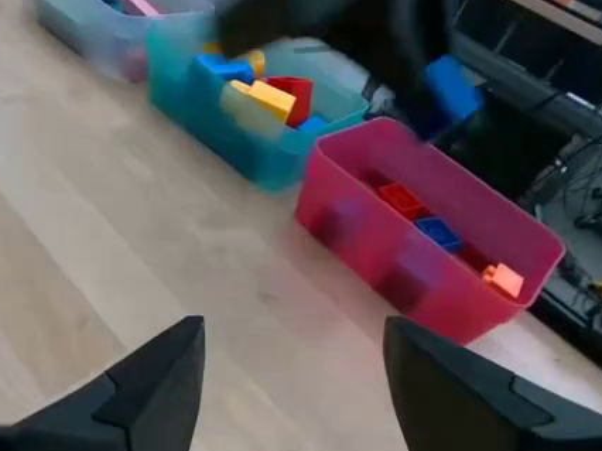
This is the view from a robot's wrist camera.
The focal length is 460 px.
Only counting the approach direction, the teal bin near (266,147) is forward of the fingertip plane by 28 centimetres.
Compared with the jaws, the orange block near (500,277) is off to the right.
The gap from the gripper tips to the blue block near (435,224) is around 33 centimetres.
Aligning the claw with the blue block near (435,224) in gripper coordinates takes 15 centimetres to the right and 6 centimetres down.
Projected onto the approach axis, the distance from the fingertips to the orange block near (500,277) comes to 19 centimetres.
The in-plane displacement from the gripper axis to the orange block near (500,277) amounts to 16 centimetres to the right and 7 centimetres down.
